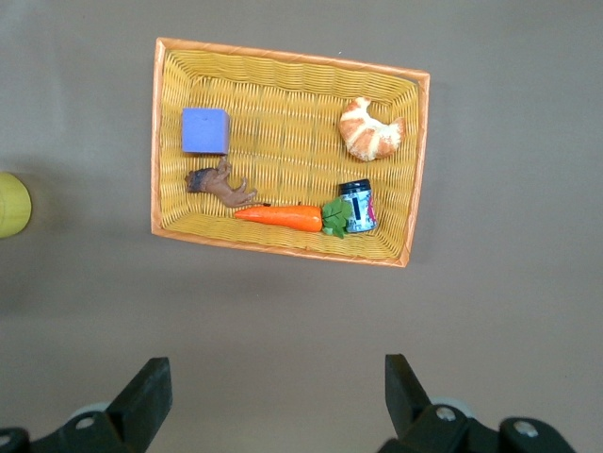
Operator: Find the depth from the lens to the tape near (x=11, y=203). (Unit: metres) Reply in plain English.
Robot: From the viewpoint of this photo, the tape near (x=11, y=203) is 0.570 m away.
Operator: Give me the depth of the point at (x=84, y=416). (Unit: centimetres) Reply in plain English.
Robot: The distance between the lens and the point at (x=84, y=416) is 10.5 cm.
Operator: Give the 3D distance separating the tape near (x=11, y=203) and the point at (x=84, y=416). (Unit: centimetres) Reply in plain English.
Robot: The real-world distance between the tape near (x=11, y=203) and the point at (x=84, y=416) is approximately 61.9 cm.
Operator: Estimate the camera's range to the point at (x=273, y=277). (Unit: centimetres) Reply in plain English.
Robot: Relative to the camera, the point at (x=273, y=277) sits at a depth of 61.6 cm.
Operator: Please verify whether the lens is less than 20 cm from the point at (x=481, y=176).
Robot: Nope
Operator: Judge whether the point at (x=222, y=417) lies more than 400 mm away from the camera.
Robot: Yep
